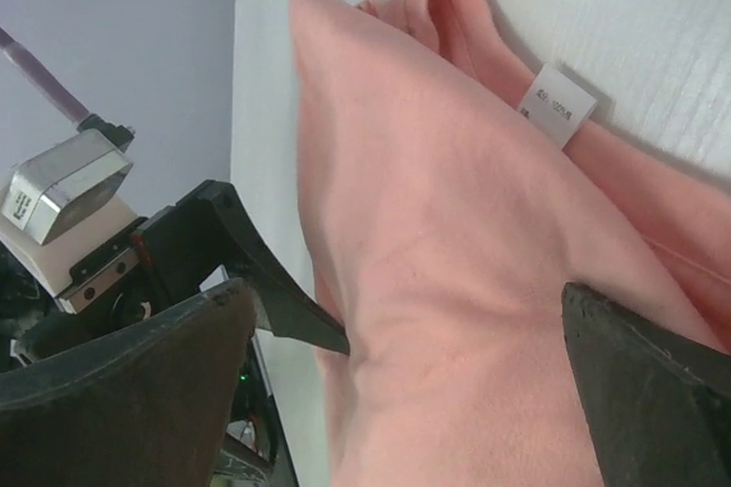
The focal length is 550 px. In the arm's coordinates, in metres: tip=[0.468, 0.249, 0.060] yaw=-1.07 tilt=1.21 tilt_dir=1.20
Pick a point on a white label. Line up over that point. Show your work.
White label: at (555, 105)
Where the gripper would land: (490, 283)
Gap right in the picture ≈ 0.012 m
Gap up in the picture ≈ 0.051 m
Picture right, in the arm's axes = (cos(yaw), sin(yaw)) = (cos(-1.07), sin(-1.07)) = (0.480, -0.877)
Picture up, in the arm's axes = (-sin(yaw), cos(yaw)) = (0.877, 0.480)
Move = gap right · picture right + gap up · picture up = 0.012 · (0.480, -0.877) + 0.051 · (0.877, 0.480) = (0.050, 0.014) m
New position = tip + move = (0.468, 0.249) + (0.050, 0.014) = (0.518, 0.263) m
Distance to move = √(0.050² + 0.014²) = 0.052 m
Lined up to begin with (within 0.02 m)? 0.052 ≥ 0.02, so no
